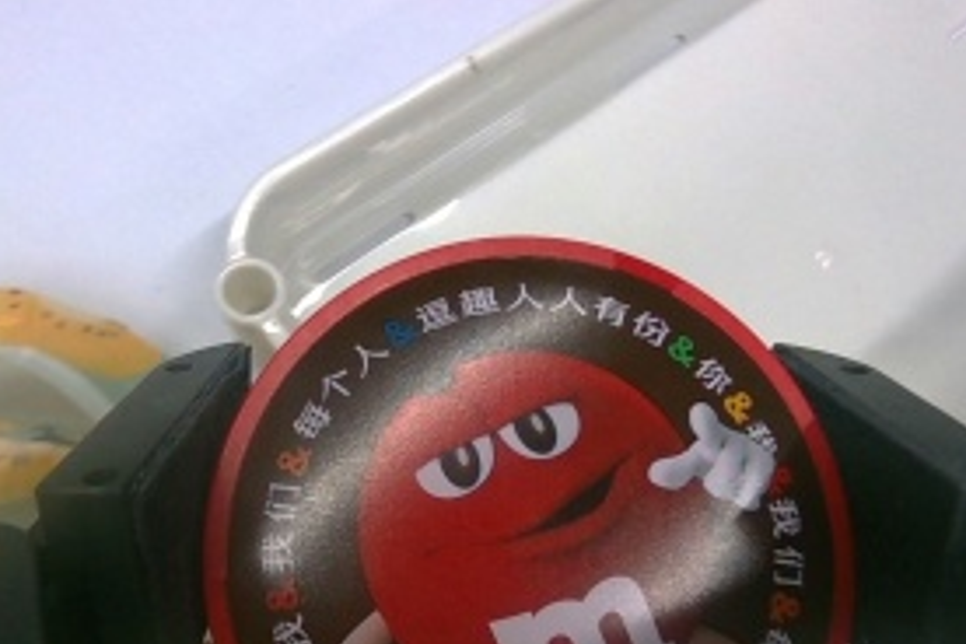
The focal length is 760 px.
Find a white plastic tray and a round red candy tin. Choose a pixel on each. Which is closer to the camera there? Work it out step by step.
White plastic tray: at (901, 162), depth ≈ 25.5 cm
Round red candy tin: at (530, 554), depth ≈ 8.2 cm
Comparison: 8.2 < 25.5
Closer: round red candy tin
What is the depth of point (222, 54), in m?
0.233
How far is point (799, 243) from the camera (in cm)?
24.3
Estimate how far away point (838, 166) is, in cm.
25.1
